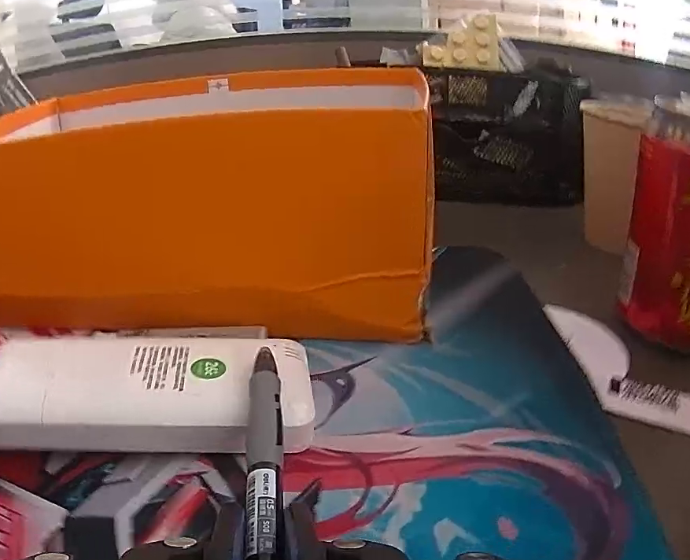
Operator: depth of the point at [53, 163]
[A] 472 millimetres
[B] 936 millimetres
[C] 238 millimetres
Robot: C
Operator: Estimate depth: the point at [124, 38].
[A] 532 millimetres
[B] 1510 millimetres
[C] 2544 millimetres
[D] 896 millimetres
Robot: A
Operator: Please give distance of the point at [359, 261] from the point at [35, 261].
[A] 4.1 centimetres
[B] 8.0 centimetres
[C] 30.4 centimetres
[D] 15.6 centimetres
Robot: D
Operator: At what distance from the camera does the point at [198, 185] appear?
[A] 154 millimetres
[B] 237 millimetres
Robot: B
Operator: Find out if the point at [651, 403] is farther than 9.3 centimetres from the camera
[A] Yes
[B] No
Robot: A
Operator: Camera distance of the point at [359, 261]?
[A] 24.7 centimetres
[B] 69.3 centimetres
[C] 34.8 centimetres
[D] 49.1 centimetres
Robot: A
